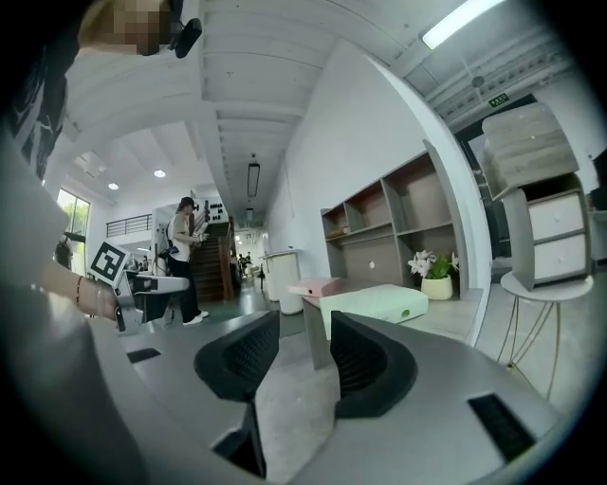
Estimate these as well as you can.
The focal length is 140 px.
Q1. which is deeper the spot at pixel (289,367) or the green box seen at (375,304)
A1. The spot at pixel (289,367).

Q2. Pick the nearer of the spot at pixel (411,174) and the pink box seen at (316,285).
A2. The spot at pixel (411,174).

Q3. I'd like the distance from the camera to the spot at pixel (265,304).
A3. 82.5in.

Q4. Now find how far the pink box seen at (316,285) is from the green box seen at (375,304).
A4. 18.1in.

